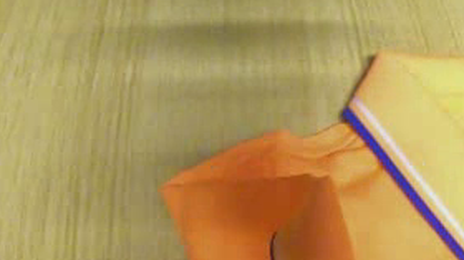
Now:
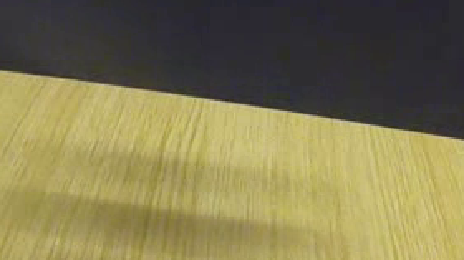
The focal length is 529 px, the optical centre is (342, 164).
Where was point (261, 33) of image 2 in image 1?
out of view
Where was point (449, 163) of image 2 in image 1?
out of view
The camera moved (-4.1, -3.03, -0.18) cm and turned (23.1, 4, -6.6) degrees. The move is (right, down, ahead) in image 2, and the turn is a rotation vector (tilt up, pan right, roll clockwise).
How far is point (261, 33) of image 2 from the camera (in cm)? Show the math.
Match in image 1: out of view, so can't triangulate
Depth ~ 31.2 cm
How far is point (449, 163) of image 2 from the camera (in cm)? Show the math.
Match in image 1: out of view, so can't triangulate
Depth ~ 38.4 cm
